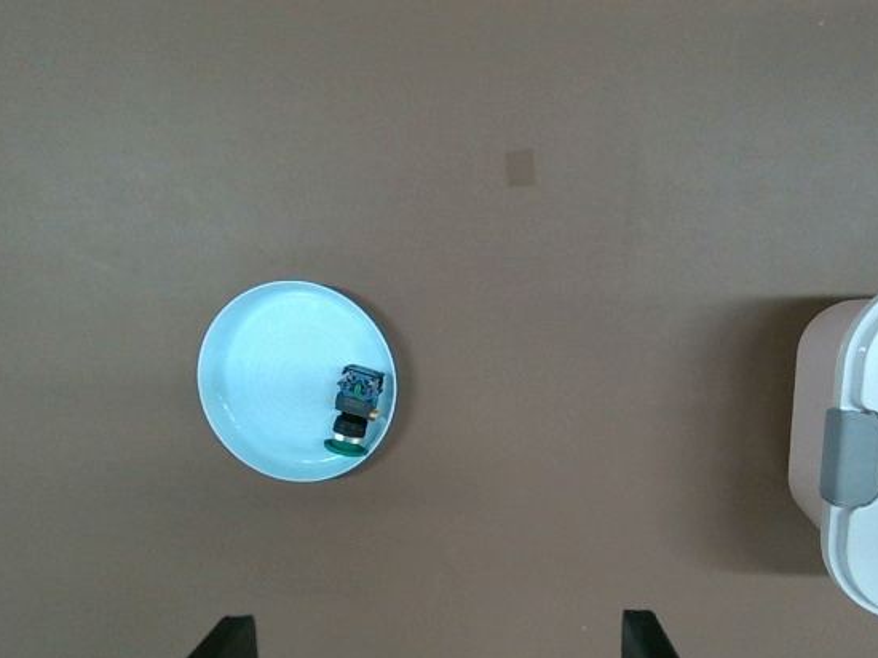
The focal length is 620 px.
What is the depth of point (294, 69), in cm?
53.0
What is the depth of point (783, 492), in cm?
56.4
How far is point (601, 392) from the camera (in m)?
0.560
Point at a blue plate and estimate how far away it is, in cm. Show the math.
Location: (276, 350)
Endpoints: (296, 281), (296, 479)
Apparent span = 479 - 281 = 198 px
Real span ~ 18.3 cm
Depth = focal length * real span / apparent span = 620 * 18.3 / 198 = 57.3 cm
